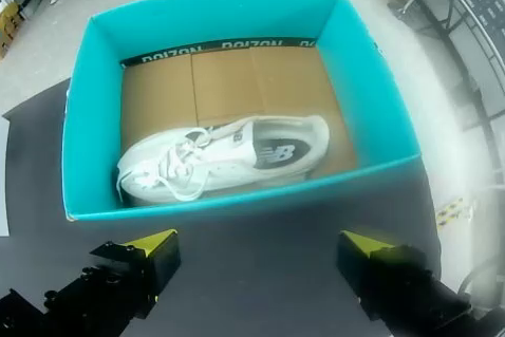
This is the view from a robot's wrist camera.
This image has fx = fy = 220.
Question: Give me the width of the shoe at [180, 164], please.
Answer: 7.0 cm wide.

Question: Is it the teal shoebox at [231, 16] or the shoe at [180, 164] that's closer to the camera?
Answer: The shoe, it seems.

